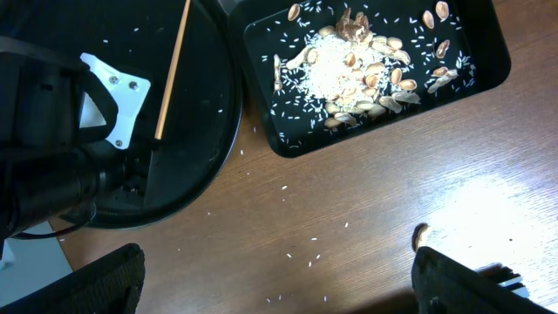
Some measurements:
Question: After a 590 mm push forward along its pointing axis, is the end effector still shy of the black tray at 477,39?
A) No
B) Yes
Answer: A) No

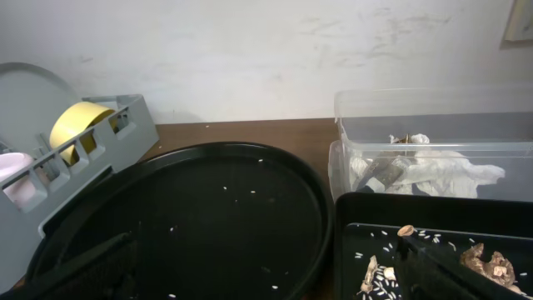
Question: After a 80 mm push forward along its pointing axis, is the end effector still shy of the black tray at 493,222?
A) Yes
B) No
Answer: A) Yes

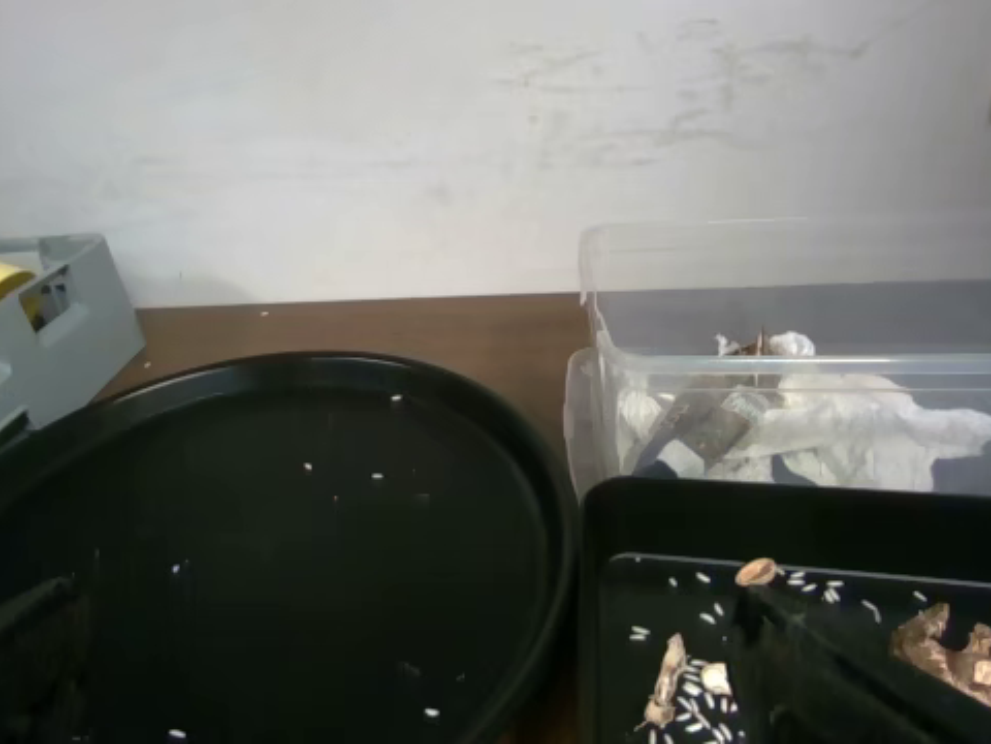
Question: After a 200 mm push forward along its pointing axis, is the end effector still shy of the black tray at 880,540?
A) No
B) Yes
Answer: A) No

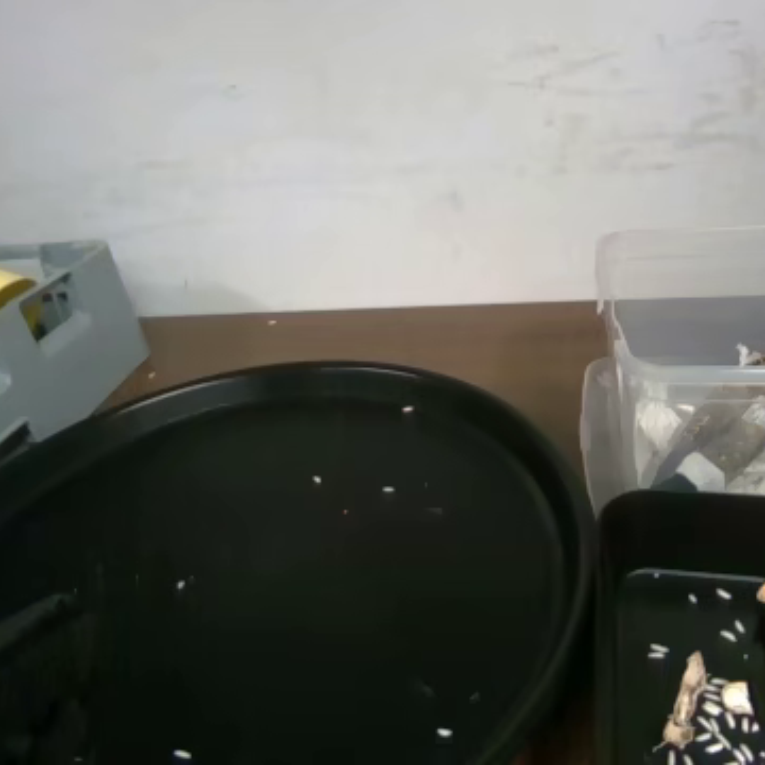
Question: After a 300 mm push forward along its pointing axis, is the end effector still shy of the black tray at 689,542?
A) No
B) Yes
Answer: A) No

